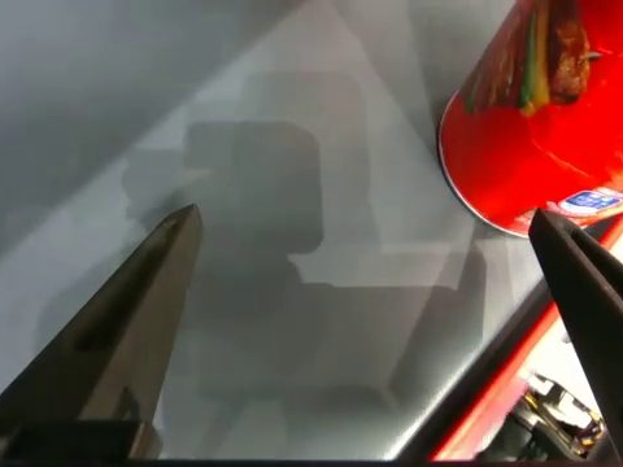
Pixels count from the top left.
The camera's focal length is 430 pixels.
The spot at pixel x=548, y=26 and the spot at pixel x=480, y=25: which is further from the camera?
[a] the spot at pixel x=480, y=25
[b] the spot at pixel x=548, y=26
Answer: a
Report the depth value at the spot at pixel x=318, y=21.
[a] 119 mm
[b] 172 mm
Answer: b
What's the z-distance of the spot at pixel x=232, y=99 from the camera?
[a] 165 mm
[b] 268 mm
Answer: a
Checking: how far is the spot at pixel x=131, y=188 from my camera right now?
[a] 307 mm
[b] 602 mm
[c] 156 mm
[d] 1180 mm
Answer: c
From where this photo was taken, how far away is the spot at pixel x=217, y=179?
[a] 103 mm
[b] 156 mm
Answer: b
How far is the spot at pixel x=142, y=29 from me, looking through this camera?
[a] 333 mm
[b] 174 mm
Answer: b
